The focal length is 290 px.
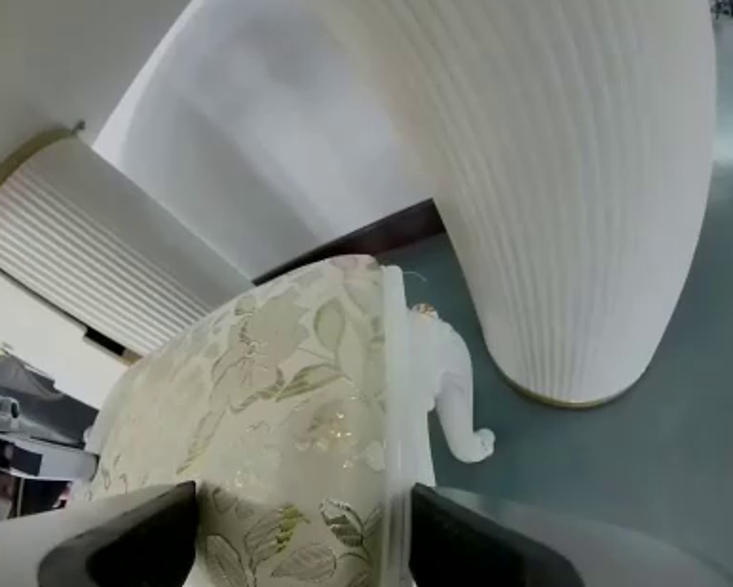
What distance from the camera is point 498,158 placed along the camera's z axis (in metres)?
0.190

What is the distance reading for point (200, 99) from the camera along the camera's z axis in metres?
0.537

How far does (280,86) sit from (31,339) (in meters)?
0.651

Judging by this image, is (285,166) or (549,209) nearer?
(549,209)

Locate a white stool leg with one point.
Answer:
(449, 396)

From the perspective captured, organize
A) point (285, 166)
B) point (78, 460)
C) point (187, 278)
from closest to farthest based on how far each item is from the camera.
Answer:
point (78, 460) < point (187, 278) < point (285, 166)

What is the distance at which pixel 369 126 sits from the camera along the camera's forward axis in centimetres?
60.8

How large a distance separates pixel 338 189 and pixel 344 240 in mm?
153

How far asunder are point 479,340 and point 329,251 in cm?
50.1

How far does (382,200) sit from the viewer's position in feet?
2.418

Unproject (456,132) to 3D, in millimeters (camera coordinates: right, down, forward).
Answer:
(64, -110, 193)

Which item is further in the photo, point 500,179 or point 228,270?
point 228,270

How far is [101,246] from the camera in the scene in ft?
1.023

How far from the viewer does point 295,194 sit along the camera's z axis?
72.8 cm

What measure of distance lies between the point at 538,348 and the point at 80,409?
1.967 m

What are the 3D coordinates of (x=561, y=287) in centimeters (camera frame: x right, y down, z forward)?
(17.1, -1.0, 24.3)

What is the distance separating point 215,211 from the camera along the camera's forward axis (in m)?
0.761

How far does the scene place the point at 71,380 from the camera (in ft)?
0.978
